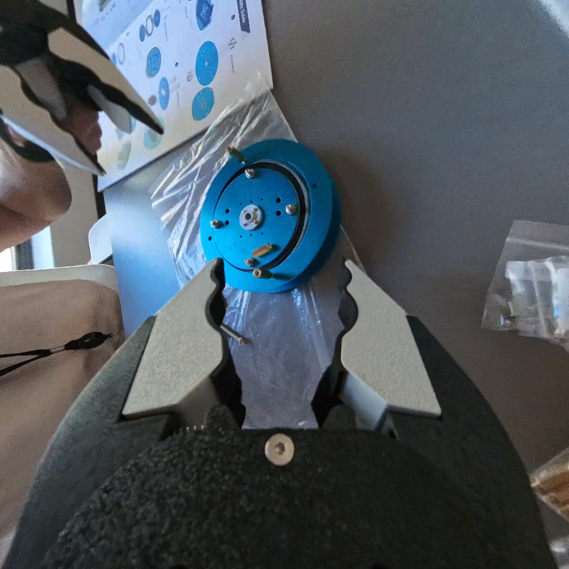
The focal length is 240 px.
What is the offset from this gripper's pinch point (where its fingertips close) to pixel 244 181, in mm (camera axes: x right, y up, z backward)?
(-32, 70, -45)

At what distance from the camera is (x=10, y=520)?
8.32 inches

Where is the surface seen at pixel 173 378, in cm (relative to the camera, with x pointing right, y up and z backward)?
(-3.2, -2.7, -6.8)

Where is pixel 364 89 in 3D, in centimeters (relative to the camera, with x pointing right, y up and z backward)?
(6.1, 14.9, -18.2)

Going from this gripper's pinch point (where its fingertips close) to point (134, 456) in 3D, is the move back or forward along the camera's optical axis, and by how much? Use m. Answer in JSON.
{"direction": "back", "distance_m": 0.100}

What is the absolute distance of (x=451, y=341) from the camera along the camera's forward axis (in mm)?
148

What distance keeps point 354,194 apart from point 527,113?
0.335ft

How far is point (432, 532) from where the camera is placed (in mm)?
39

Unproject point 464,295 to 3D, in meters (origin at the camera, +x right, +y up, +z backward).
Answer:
(0.110, -0.007, -0.146)

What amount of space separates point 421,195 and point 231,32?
0.263 m

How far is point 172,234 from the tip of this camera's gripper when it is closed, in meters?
0.177

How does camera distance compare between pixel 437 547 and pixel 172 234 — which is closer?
pixel 437 547

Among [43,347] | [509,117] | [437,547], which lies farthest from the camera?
[43,347]

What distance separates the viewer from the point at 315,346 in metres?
0.187

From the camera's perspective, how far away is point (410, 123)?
0.167 metres

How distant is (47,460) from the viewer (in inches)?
2.05

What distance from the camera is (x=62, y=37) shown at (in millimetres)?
189

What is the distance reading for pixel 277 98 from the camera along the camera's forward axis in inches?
8.59

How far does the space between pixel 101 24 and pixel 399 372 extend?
57.4 centimetres

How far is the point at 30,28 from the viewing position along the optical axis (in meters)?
0.183

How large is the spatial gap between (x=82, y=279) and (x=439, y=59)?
18.90 inches

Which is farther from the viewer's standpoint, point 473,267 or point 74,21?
point 74,21

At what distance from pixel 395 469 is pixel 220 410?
0.131 ft

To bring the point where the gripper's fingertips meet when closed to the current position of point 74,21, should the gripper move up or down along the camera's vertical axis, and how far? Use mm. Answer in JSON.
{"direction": "up", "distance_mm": 200}

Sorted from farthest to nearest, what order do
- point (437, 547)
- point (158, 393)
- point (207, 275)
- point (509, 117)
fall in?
point (509, 117), point (207, 275), point (158, 393), point (437, 547)

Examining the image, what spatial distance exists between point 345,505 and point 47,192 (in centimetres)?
49.4

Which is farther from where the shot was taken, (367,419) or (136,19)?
(136,19)
